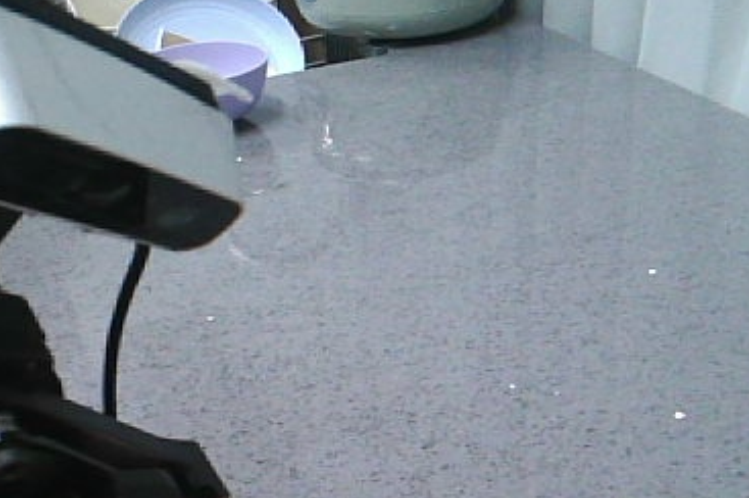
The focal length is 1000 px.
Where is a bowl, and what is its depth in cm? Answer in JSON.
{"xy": [245, 76], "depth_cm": 93.9}
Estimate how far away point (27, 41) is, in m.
0.154
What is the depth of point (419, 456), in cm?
50.9
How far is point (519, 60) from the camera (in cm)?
101.4
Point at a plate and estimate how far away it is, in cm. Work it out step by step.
Position in the image: (190, 11)
Edges: (132, 7), (298, 40)
Size in the image = sqrt((298 - 132)**2 + (40 - 7)**2) = 169 px
Real size ~ 18.3 cm
Distance from the camera = focal length * real size / size in the image = 1000 * 18.3 / 169 = 108.3 cm
